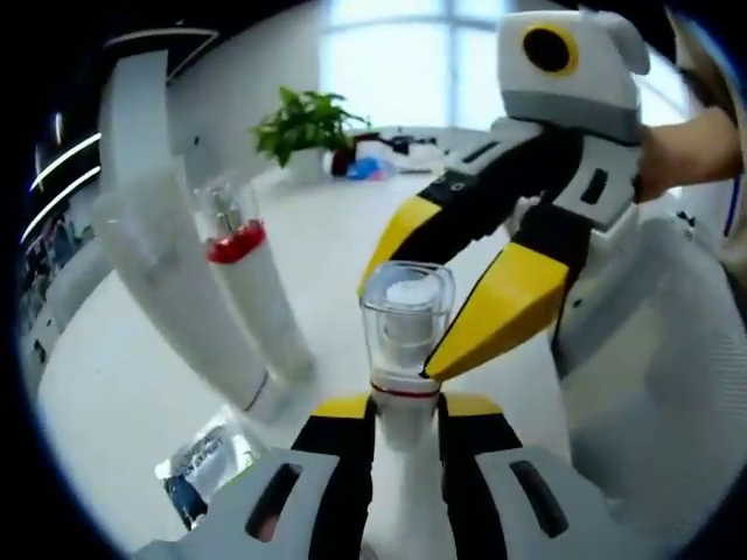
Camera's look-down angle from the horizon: 35 deg
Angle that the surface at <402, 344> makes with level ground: 81 deg
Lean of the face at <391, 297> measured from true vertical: 73 deg
